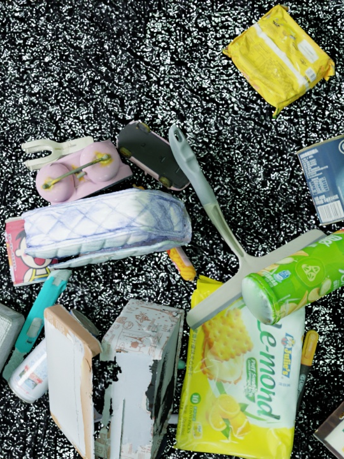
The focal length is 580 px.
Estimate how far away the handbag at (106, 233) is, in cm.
74.5
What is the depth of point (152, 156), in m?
0.811
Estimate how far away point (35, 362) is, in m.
0.793
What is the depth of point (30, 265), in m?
0.784
